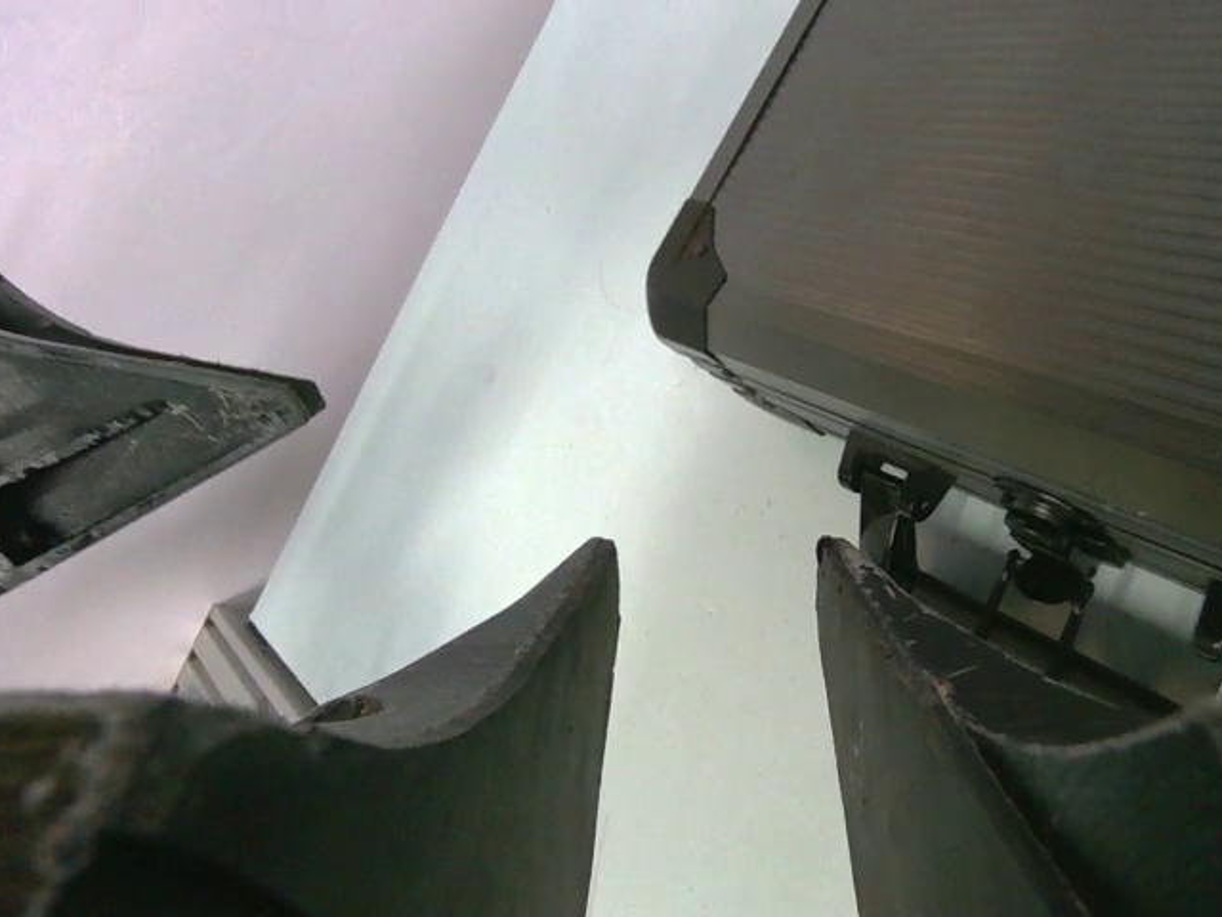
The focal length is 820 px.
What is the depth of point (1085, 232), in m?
0.20
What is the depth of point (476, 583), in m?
0.47
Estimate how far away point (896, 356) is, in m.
0.22
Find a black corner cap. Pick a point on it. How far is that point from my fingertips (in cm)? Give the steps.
Where the fingertips would meet: pixel (716, 556), depth ≈ 14.9 cm
Black corner cap: pixel (686, 277), depth ≈ 28.7 cm
Ahead = object depth − fingertip depth = 28.7 − 14.9 = 13.8 cm
Right of the fingertips ≈ -1.1 cm
Down from the fingertips ≈ -8.1 cm
Straight-line distance = √(ahead² + right² + down²) = √(13.8² + (-1.1)² + (-8.1)²) = 16.0 cm
